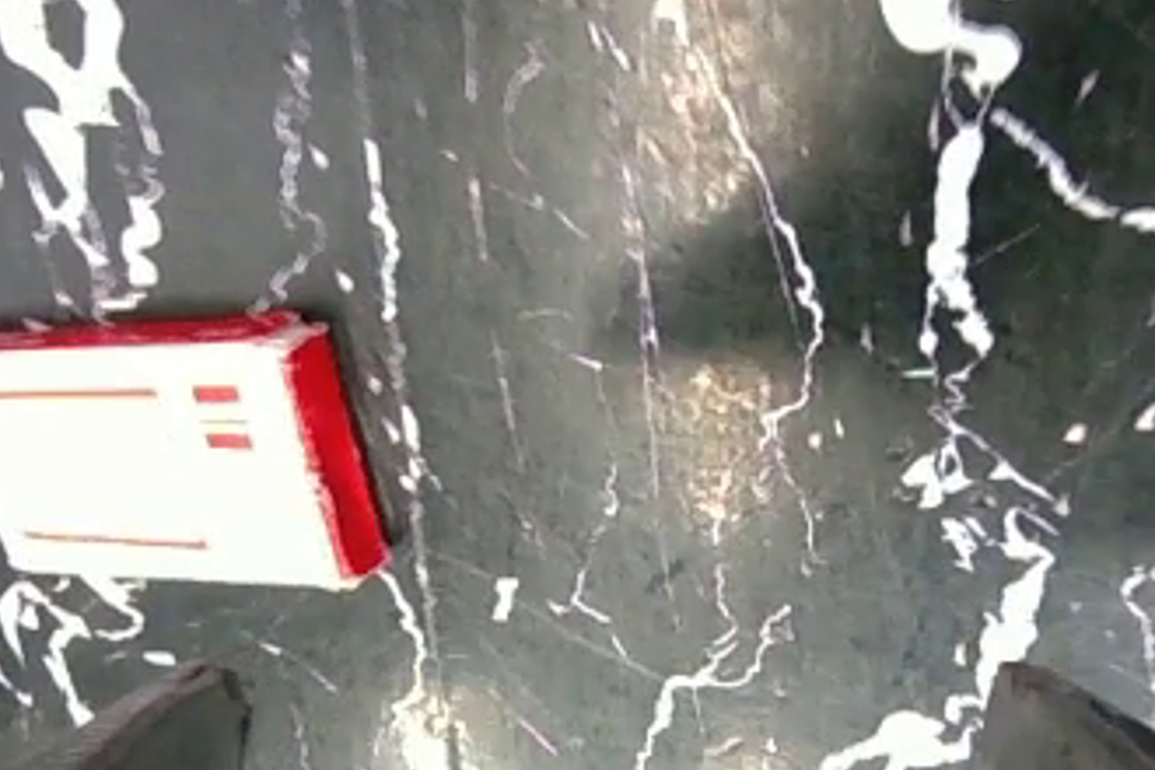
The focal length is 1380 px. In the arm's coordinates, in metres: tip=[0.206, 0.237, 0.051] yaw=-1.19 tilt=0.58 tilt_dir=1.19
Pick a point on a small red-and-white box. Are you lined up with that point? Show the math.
Small red-and-white box: pixel (187, 449)
Going straight down, the gripper lands at: (756, 541)
Offset right in the image ~ -0.085 m
Offset up in the image ~ 0.004 m
Image right, in the arm's axes = (cos(yaw), sin(yaw)) = (cos(-1.19), sin(-1.19)) = (0.372, -0.928)
Image up, in the arm's axes = (-sin(yaw), cos(yaw)) = (0.928, 0.372)
Move = offset right * image right + offset up * image up = -0.085 * (0.372, -0.928) + 0.004 * (0.928, 0.372) = (-0.028, 0.080) m
New position = tip + move = (0.206, 0.237) + (-0.028, 0.080) = (0.178, 0.317) m
Length of the move = sqrt((-0.028)**2 + 0.080**2) = 0.085 m
Lined up (within 0.02 m)? 0.085 >= 0.02, so no
